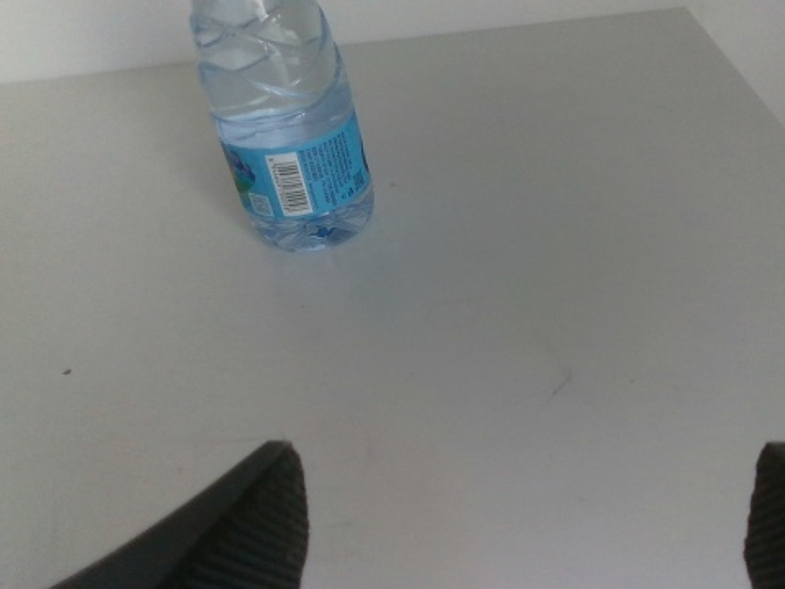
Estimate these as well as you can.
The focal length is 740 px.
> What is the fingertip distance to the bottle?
about 265 mm
